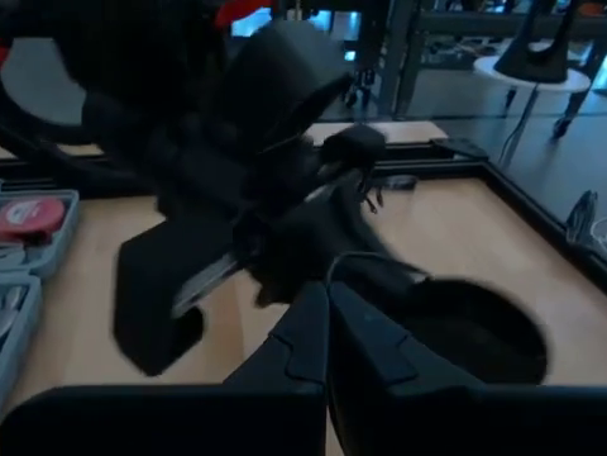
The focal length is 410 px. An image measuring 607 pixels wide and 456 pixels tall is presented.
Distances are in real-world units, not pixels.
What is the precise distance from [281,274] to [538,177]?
2.51 meters

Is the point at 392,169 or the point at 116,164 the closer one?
the point at 116,164

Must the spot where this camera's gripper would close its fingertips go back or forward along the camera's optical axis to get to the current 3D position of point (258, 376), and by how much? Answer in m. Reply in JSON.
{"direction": "back", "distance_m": 0.050}

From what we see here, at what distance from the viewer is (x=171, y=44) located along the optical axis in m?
0.17

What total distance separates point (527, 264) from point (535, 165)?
2332 millimetres

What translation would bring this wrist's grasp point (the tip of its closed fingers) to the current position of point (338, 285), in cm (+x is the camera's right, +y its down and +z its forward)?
(0.3, -0.4, -0.5)

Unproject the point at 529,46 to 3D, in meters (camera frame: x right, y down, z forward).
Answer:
(0.802, -0.647, 1.487)

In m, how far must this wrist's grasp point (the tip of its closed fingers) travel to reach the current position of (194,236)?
0.06

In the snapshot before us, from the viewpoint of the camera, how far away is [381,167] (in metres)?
0.52

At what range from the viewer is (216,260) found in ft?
0.49

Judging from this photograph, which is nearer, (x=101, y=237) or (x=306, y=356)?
(x=306, y=356)

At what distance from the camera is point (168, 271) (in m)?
0.13

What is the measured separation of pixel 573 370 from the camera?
32.6 centimetres

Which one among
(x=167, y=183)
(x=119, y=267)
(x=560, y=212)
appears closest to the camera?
(x=119, y=267)

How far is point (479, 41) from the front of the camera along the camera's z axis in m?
2.54

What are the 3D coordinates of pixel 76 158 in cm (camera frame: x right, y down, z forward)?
(-25.3, -7.7, 44.5)

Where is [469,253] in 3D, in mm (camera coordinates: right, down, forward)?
(172, 27, 433)

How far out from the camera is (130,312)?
5.40 inches

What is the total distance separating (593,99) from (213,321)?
4141 millimetres

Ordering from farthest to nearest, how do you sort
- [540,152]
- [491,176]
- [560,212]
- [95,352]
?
[540,152] > [491,176] > [560,212] > [95,352]

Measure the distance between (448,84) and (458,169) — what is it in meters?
3.10

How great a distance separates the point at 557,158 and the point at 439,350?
279.9cm

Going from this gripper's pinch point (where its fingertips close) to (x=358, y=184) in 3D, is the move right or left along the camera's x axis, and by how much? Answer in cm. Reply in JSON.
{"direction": "right", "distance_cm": 2.2}

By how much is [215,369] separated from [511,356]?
20.5cm

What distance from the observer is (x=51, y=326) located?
0.32m

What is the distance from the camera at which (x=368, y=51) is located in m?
2.58

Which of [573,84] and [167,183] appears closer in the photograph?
[167,183]
